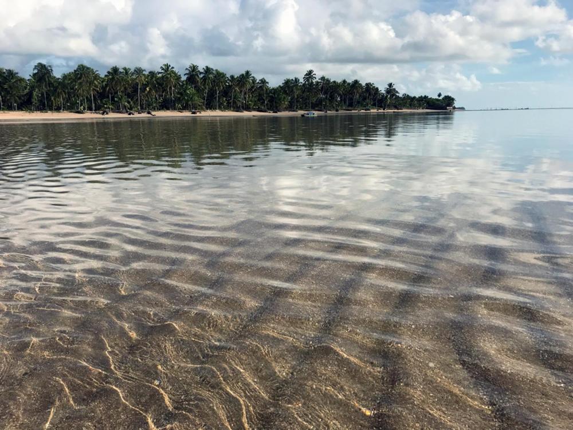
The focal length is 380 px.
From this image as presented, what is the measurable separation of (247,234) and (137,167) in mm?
11522

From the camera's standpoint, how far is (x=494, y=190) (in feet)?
39.7

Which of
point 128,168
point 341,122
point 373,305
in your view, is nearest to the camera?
point 373,305

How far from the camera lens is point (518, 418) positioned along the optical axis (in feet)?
10.4

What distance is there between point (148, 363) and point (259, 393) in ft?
4.21

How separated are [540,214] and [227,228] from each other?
758 cm

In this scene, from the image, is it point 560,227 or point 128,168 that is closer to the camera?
point 560,227

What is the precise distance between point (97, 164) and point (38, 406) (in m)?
17.2

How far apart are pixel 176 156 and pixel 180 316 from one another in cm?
1839

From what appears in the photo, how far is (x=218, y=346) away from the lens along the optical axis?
13.7ft

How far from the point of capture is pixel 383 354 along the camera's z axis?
3986 millimetres

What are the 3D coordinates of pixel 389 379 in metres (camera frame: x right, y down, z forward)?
(0.99, 1.58, 3.61)

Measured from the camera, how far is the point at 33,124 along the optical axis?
67.8 metres

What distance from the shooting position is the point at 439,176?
14.7 m

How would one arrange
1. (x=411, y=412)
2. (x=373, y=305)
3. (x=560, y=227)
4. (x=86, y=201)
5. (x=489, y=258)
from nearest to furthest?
(x=411, y=412) < (x=373, y=305) < (x=489, y=258) < (x=560, y=227) < (x=86, y=201)

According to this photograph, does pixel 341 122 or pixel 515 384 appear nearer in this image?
pixel 515 384

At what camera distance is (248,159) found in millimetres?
20734

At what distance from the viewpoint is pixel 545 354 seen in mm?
3957

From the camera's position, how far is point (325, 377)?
3.67 meters

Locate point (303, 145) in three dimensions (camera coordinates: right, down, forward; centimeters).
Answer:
(138, -551, 2989)

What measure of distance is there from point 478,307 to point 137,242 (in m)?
6.07

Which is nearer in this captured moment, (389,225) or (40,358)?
(40,358)

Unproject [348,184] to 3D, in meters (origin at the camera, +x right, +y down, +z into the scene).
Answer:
(2.15, -1.05, 13.20)
